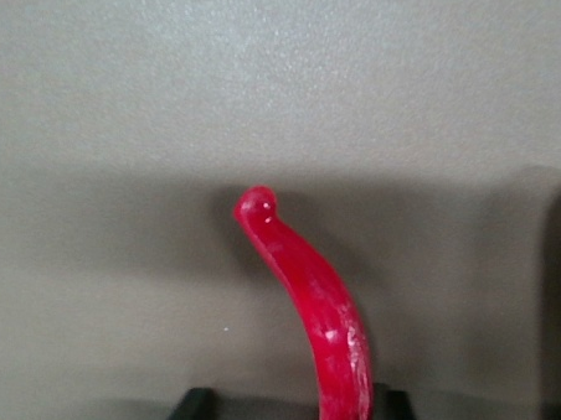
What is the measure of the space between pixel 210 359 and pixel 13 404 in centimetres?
6.0

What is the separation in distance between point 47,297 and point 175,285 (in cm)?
3.6

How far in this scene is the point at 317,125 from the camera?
0.13m

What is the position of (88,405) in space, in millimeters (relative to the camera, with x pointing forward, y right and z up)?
(147, -57, -59)

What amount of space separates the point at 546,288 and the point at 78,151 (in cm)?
14.0

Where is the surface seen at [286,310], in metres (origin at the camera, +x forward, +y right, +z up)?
(0.141, 0.002, -0.030)

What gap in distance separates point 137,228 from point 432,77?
3.57 inches

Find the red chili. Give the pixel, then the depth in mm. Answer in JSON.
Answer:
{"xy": [322, 341], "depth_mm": 126}

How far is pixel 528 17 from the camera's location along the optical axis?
0.12m

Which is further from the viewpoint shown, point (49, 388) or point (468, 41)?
point (49, 388)

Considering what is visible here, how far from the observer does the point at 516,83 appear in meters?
0.13

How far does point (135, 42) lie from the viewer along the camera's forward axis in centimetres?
12.9

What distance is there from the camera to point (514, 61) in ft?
0.41

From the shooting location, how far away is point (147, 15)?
12.7 centimetres

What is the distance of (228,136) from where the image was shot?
13.2 cm

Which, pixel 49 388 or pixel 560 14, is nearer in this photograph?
pixel 560 14

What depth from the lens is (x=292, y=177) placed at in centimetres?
13.3
